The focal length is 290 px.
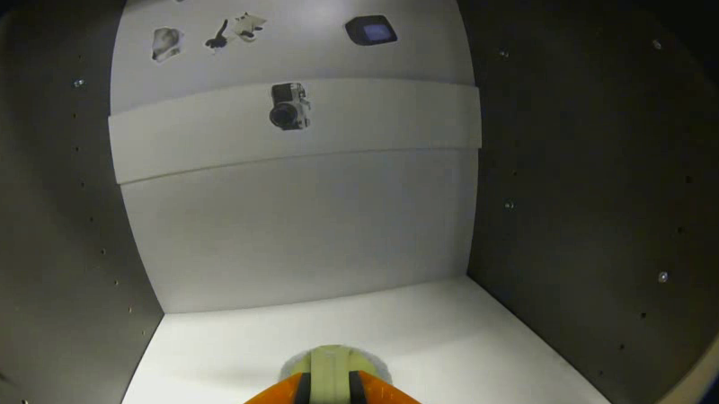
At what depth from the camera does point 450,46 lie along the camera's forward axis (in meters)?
0.23

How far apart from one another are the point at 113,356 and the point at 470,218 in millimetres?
352

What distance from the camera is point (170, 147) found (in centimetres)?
19.7

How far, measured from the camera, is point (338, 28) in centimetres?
20.7

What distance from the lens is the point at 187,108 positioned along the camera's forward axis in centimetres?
19.3

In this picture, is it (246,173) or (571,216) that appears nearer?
(571,216)

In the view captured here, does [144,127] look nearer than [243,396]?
No

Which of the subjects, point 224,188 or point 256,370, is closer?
point 256,370

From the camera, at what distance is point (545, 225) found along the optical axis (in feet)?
0.67

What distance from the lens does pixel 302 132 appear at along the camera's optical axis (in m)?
0.22

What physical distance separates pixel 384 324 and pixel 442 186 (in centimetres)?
15.4

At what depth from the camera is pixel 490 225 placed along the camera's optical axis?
0.28 meters

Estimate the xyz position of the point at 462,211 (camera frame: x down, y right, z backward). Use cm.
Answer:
(0.9, 10.4, -27.7)

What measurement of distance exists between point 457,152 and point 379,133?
0.08 metres

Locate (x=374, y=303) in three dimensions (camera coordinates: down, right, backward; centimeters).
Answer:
(11.3, 1.6, -26.5)

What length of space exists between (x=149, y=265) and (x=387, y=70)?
0.977ft

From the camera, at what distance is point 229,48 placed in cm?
19.0
